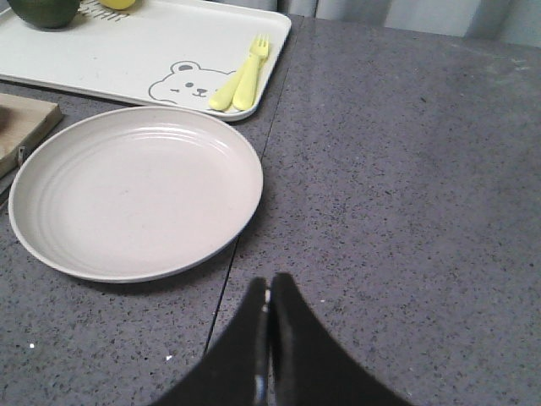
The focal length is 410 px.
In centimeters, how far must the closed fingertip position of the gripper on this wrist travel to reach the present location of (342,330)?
18.2

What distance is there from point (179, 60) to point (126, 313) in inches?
13.41

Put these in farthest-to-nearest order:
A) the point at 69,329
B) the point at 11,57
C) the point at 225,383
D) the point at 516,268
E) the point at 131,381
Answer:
1. the point at 11,57
2. the point at 516,268
3. the point at 69,329
4. the point at 131,381
5. the point at 225,383

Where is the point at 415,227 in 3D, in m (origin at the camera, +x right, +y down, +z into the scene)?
(0.120, 0.028, 0.350)

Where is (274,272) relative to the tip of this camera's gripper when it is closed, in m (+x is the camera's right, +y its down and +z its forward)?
(0.000, 0.028, 0.195)

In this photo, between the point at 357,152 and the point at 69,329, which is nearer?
the point at 69,329

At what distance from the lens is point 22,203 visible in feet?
1.044

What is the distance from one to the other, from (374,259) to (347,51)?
34.6 centimetres

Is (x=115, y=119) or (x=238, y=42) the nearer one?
(x=115, y=119)

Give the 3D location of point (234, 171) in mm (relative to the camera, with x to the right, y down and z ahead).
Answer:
(-35, -21, 374)

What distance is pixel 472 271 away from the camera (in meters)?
0.321

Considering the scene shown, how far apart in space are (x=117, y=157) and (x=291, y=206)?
0.168 meters

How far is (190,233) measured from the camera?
33.1 centimetres

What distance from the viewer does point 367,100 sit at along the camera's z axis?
1.587 ft

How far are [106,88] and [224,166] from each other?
190mm

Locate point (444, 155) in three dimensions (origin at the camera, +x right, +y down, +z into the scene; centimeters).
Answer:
(17.1, -3.9, 41.7)

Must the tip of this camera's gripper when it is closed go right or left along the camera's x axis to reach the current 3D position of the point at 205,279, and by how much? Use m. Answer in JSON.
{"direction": "left", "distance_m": 0.050}

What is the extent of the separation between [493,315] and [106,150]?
349 millimetres

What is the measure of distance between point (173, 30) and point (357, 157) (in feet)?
1.092

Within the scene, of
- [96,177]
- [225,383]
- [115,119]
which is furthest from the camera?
[115,119]

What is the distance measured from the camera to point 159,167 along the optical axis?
382 mm

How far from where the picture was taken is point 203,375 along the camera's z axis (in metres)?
0.070

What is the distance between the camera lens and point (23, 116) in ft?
1.321

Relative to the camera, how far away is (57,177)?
354 mm

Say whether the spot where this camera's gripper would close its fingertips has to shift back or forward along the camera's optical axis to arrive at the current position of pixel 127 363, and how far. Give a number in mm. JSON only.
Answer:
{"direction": "forward", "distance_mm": 144}

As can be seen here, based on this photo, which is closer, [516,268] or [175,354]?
[175,354]

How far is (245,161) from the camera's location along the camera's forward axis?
1.211 ft
